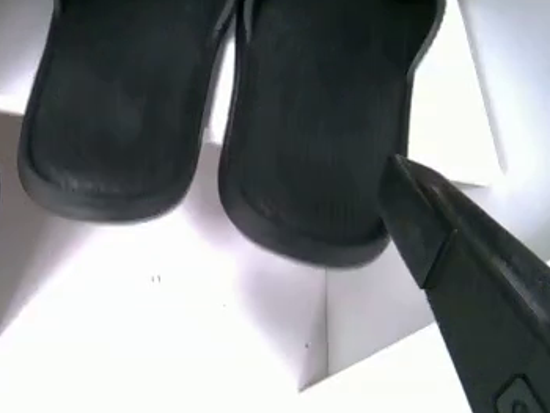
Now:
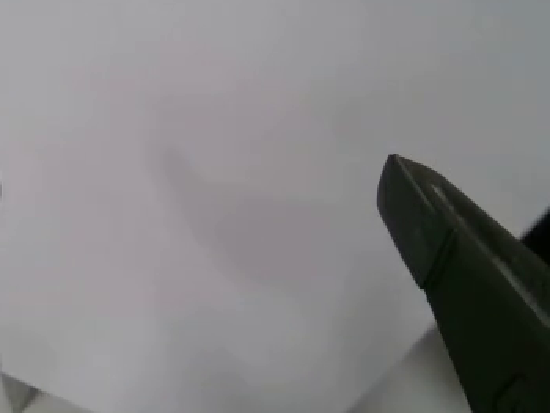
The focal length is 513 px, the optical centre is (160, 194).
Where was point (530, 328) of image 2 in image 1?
on the gripper
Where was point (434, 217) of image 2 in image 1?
on the gripper
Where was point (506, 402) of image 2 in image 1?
on the gripper
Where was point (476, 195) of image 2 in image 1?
out of view
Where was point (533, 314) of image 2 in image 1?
on the gripper
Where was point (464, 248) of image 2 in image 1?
on the gripper
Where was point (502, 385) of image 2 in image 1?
on the gripper
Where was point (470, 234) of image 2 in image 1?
on the gripper
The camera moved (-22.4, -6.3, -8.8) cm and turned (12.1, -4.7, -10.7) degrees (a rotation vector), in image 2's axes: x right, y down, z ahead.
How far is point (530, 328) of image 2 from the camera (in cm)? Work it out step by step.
Match in image 1: it moves with the camera, so can't triangulate
Estimated depth ≈ 7.6 cm
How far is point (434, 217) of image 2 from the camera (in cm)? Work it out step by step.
Match in image 1: it moves with the camera, so can't triangulate
Estimated depth ≈ 10.3 cm
